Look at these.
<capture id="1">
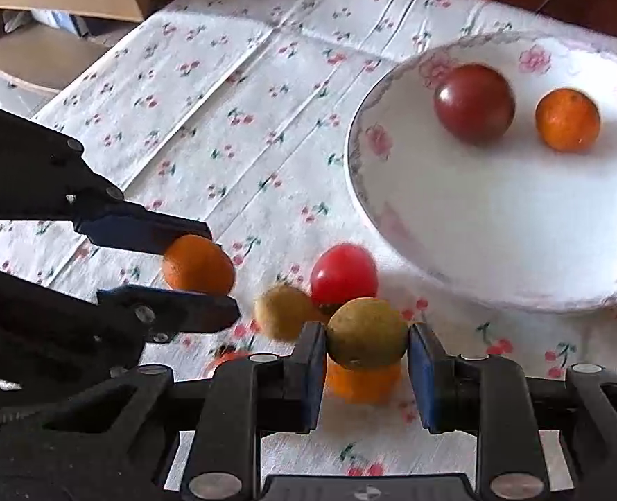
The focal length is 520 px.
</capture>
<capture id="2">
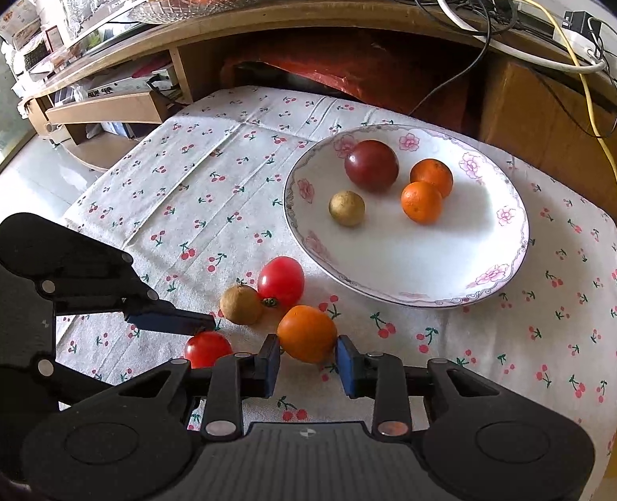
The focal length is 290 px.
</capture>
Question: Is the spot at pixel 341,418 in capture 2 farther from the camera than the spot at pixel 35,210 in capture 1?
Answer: no

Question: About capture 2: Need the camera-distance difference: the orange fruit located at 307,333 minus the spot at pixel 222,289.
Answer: -2.3 inches

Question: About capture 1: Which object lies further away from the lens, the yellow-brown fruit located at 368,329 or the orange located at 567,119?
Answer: the orange

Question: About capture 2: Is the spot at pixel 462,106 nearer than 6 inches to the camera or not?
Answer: no

